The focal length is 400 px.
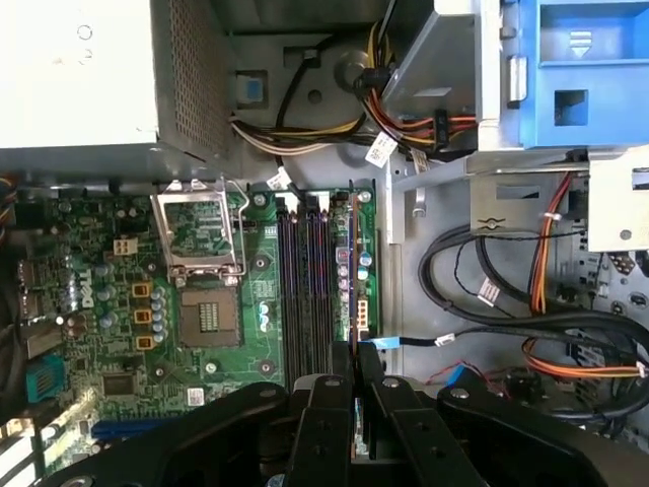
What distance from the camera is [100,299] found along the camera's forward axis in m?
0.276

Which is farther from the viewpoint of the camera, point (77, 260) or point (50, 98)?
point (77, 260)

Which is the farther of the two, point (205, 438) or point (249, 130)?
point (249, 130)

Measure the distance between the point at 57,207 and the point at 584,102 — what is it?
301mm

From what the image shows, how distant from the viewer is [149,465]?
7.9 centimetres

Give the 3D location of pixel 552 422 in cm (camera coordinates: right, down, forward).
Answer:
(5.4, 4.2, 9.5)

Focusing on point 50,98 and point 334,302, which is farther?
point 334,302

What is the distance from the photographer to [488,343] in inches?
11.78

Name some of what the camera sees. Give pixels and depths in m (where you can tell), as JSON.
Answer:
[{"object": "empty processor socket", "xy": [208, 294], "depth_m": 0.277}, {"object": "ram", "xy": [353, 259]}]

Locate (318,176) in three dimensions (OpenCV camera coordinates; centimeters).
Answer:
(-0.5, -5.1, 28.3)

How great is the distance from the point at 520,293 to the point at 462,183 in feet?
0.286

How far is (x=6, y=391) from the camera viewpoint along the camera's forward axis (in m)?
0.217

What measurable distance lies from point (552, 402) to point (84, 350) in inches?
13.42

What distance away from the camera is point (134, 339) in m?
0.279

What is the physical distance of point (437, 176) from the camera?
0.174 metres

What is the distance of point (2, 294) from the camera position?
0.216 m

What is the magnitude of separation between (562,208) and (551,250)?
7.6 centimetres

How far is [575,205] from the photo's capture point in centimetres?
24.9
